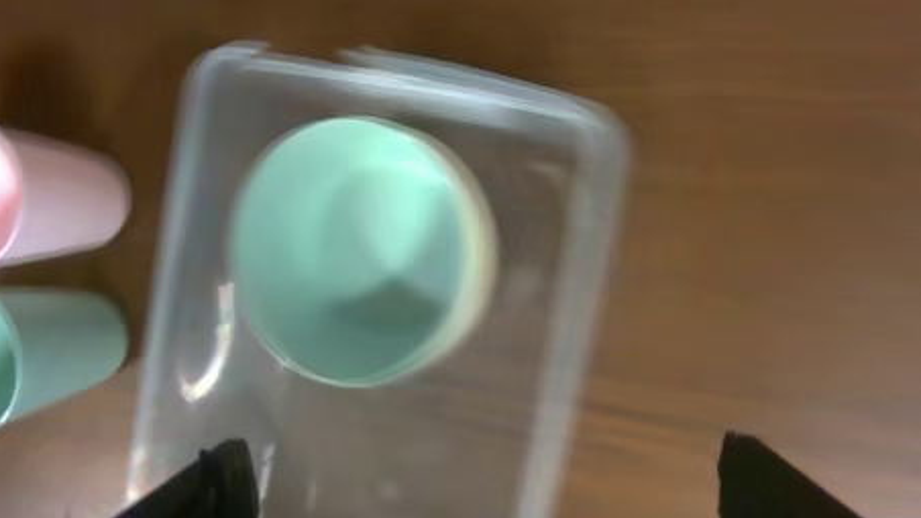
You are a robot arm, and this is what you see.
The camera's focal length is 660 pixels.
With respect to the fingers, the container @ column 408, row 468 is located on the left.
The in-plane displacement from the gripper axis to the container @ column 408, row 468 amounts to 3.8 cm left and 20.3 cm down.
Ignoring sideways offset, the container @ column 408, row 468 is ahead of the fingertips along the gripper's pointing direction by 21.0 cm.
